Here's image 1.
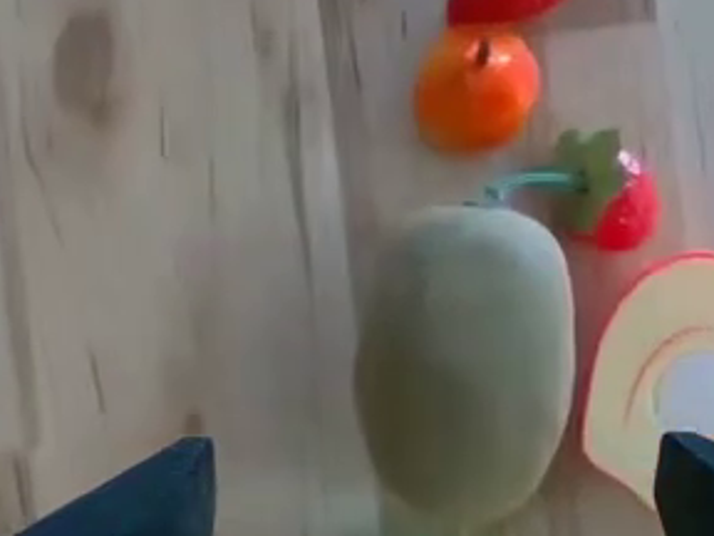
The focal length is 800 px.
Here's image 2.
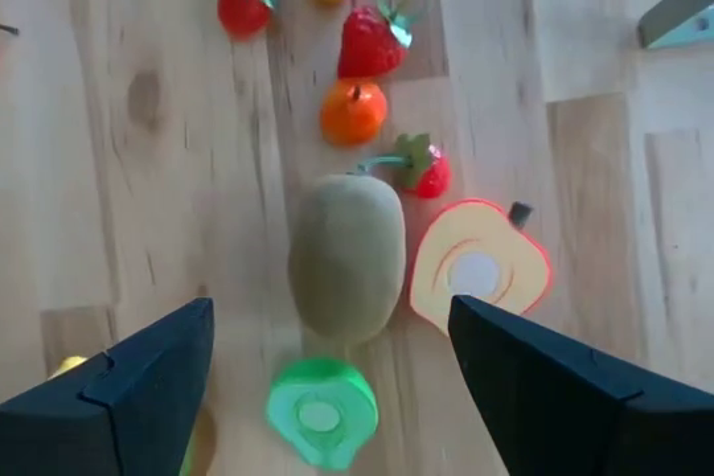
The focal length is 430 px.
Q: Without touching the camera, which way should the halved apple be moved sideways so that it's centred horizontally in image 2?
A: left
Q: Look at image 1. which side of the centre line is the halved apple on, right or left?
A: right
